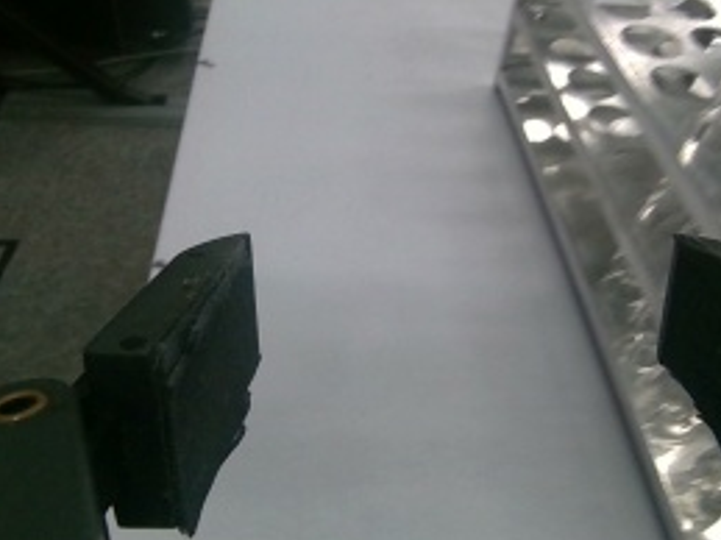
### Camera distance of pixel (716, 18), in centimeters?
Maybe 19.1 centimeters.

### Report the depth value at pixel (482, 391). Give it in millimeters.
Around 182 millimeters.

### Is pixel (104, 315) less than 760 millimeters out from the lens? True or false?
false

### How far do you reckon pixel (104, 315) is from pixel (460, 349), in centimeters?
Roughly 90.4 centimeters.

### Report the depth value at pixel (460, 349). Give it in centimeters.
Pixel (460, 349) sits about 19.2 centimeters away.

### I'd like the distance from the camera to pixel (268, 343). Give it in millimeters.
190 millimeters or so.

